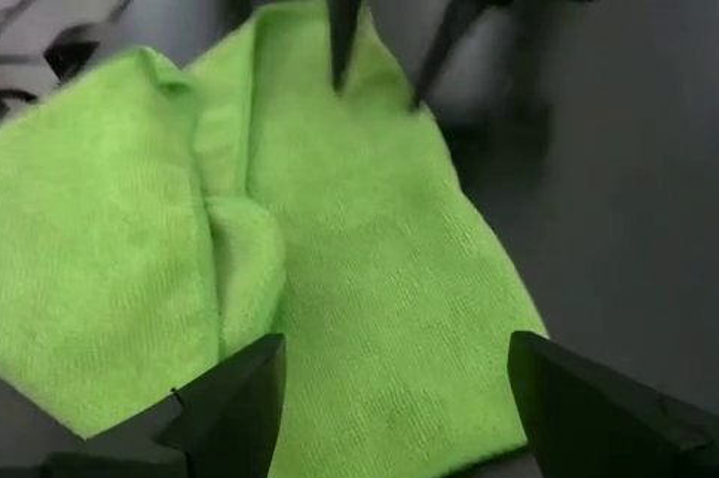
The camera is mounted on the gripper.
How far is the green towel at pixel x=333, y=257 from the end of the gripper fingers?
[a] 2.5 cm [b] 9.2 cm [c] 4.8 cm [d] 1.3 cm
b
